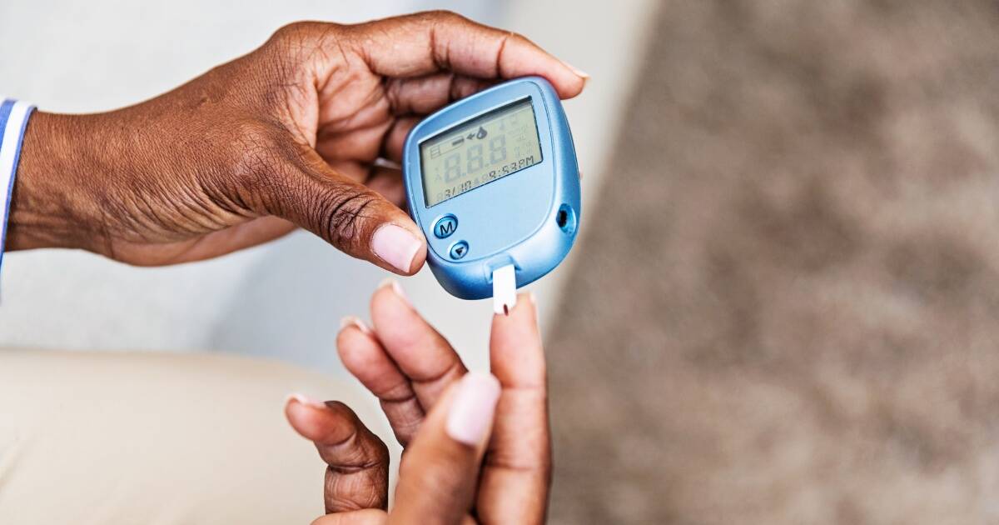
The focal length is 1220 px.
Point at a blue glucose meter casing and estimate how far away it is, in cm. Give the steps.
Position in the image: (494, 185)
Edge pixels: (474, 297), (516, 79)
Apparent size = sqrt((516 - 474)^2 + (297 - 79)^2) = 222 px
True size ≈ 7.6 cm
Depth = focal length * true size / apparent size = 1220 * 7.6 / 222 = 41.8 cm
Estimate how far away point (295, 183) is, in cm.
39.8
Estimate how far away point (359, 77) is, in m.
0.456
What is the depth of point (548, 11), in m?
0.580
